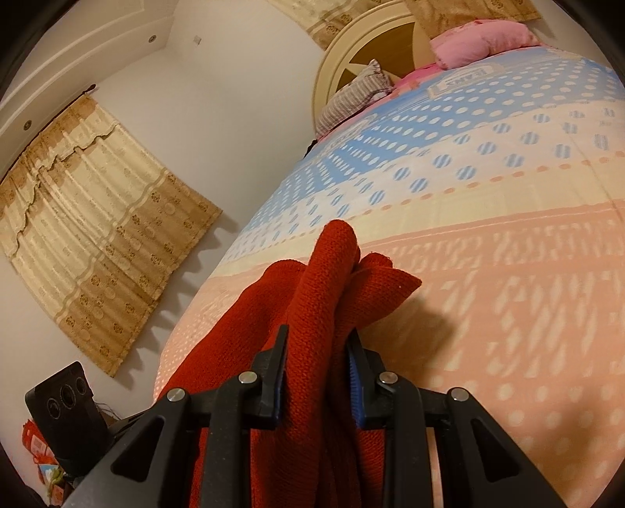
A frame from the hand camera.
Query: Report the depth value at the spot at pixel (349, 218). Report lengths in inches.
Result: 14.7 in
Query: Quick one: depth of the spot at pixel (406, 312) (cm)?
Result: 18.9 cm
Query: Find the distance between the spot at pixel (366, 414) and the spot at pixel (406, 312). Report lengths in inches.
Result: 5.5 in
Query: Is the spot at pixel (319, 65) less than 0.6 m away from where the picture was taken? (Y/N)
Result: N
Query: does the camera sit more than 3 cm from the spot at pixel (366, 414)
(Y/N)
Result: Y
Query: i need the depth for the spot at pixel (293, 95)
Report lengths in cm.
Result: 161.0 cm
